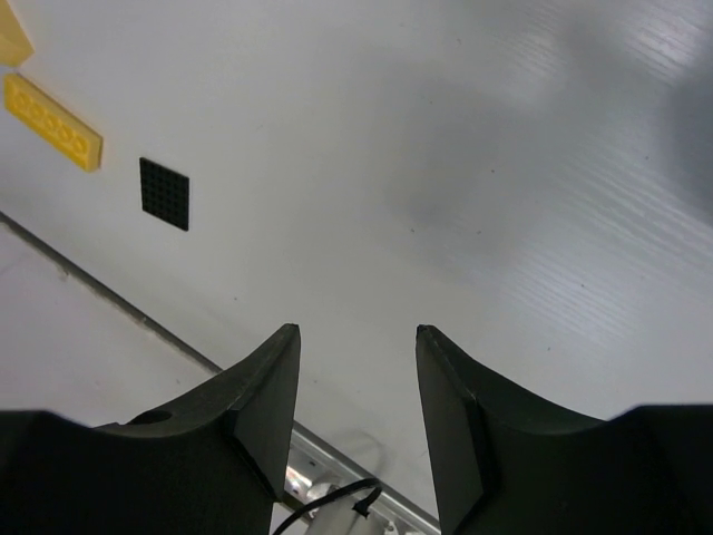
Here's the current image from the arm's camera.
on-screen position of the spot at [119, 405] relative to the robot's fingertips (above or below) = below
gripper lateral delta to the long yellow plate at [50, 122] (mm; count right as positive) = -253
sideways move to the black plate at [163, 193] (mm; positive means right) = -158
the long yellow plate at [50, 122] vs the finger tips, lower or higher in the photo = higher
